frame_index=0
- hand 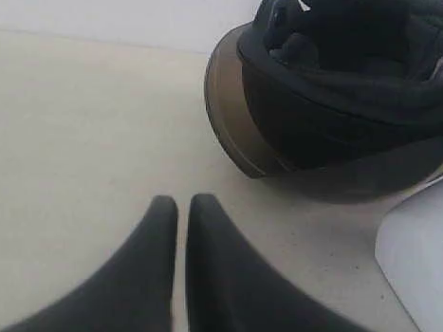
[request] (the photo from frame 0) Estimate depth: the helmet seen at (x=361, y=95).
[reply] 331mm
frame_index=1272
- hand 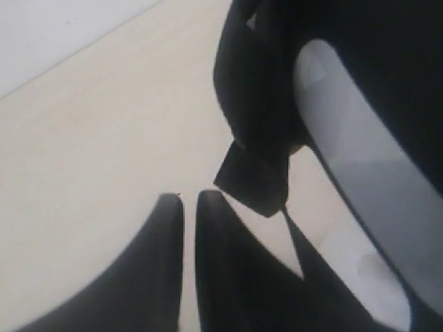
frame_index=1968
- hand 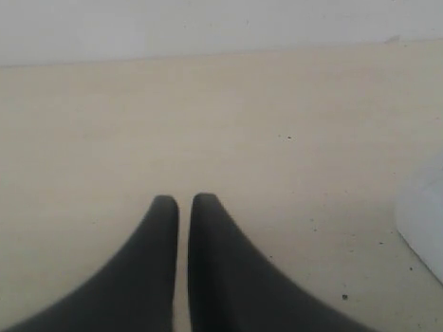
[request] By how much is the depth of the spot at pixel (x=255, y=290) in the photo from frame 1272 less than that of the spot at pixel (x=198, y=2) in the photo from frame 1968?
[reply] 544mm
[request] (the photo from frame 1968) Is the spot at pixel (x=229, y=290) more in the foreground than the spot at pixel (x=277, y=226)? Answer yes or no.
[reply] yes
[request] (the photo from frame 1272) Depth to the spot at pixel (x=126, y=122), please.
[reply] 496mm
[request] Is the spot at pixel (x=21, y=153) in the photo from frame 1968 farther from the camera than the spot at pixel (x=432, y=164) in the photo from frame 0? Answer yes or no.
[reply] yes
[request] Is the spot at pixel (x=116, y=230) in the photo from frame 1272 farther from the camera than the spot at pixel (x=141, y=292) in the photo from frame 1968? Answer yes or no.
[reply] yes
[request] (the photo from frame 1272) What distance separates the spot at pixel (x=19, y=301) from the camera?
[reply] 446mm
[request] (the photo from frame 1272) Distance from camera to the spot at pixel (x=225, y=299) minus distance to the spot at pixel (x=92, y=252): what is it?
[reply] -381mm
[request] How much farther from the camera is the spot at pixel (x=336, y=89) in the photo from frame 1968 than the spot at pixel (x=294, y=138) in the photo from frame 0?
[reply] 227mm
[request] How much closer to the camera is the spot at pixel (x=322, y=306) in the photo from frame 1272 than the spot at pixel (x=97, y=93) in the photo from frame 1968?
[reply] 501mm
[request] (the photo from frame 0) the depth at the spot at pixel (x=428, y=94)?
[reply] 339mm
